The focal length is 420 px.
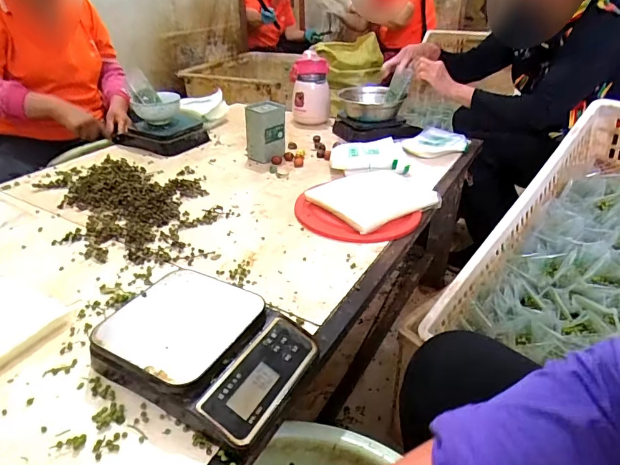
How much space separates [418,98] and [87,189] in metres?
1.51

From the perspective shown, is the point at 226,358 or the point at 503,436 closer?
the point at 503,436

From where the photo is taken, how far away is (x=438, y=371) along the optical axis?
54.0cm

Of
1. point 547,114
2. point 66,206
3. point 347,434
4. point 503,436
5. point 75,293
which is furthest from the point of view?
point 547,114

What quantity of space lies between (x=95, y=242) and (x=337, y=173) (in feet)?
1.60

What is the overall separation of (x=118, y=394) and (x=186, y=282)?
0.14 m

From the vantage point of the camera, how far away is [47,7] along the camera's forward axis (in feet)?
3.96

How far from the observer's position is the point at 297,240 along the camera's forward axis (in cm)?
69.7

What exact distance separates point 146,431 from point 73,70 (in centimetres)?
131.3

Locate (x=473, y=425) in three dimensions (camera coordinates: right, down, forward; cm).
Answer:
(11.8, 13.9, 30.2)

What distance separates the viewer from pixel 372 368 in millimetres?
1060

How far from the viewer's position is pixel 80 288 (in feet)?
1.96

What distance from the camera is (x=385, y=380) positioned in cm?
101.0

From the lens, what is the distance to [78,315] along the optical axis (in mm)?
546

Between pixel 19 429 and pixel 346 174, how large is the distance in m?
0.69

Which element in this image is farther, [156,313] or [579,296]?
[579,296]

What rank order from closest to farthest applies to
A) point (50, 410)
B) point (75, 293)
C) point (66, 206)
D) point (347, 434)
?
point (50, 410) < point (347, 434) < point (75, 293) < point (66, 206)

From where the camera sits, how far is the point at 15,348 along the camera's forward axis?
0.49 metres

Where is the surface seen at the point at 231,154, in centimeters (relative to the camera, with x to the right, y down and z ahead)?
(-20.1, -19.9, 106.5)

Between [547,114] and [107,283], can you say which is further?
[547,114]

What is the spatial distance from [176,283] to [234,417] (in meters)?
0.20

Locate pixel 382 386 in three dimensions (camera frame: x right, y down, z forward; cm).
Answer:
(17.2, 36.8, 100.3)

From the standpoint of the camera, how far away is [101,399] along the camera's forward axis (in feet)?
1.43
